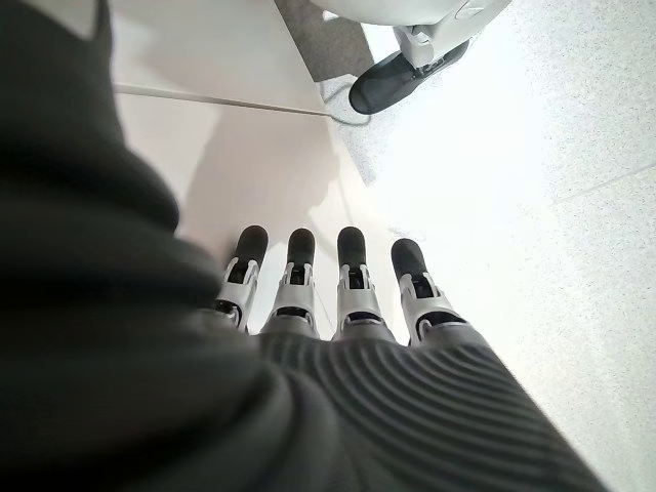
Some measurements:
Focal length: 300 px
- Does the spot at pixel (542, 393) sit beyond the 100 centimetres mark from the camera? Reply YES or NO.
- NO
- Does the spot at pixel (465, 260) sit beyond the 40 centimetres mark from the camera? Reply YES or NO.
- YES
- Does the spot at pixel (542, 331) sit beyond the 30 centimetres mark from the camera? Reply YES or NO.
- YES
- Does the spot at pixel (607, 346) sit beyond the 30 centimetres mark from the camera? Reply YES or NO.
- YES
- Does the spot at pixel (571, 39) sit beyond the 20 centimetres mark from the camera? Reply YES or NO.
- YES
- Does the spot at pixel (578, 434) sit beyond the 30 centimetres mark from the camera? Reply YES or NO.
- YES
